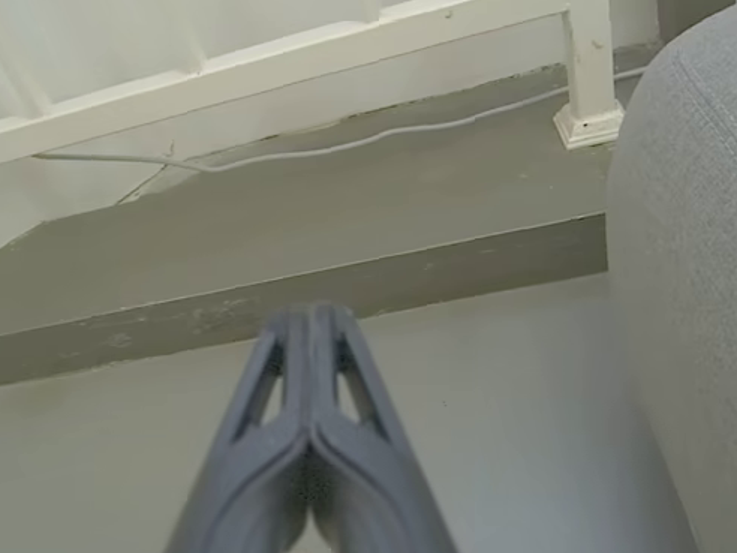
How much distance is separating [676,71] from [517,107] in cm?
48.3

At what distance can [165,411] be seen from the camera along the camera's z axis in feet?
2.395

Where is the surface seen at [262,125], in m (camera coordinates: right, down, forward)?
(-0.144, -0.209, 0.997)

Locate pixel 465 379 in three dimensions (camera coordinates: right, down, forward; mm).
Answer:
(86, 92, 669)

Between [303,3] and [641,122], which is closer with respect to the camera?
[641,122]

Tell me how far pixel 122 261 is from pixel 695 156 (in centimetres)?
65.8

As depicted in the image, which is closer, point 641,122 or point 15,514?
point 641,122

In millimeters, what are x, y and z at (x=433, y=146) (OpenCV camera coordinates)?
(75, -151, 860)

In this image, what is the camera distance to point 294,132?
988 mm

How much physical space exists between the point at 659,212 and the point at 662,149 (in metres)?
0.033

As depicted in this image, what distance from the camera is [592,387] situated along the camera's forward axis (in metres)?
0.628

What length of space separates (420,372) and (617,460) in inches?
7.35

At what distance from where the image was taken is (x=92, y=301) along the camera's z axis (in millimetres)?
790

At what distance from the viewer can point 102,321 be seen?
2.524 ft

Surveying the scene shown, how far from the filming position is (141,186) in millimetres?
989

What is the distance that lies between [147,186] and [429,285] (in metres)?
0.456

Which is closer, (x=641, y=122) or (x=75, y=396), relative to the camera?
(x=641, y=122)

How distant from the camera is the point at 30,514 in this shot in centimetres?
66.3

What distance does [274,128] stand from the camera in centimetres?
100.1

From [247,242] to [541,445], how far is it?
37.9 centimetres

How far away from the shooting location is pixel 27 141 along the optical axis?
0.778 metres
